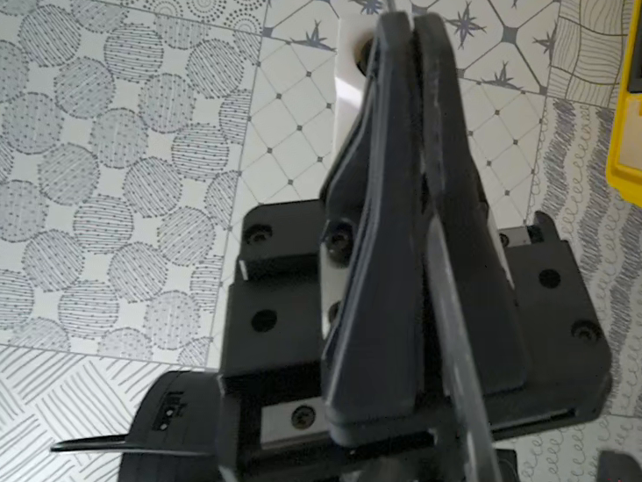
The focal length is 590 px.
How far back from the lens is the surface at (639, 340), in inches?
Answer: Maybe 27.3 in.
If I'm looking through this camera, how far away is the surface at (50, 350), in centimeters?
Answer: It's roughly 76.9 cm from the lens.
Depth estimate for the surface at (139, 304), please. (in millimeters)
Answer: Somewhere near 752 mm.
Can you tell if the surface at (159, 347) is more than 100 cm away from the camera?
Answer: No.
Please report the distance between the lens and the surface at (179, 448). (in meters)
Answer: Estimated at 0.234 m.
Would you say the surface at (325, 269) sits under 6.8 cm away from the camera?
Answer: No.
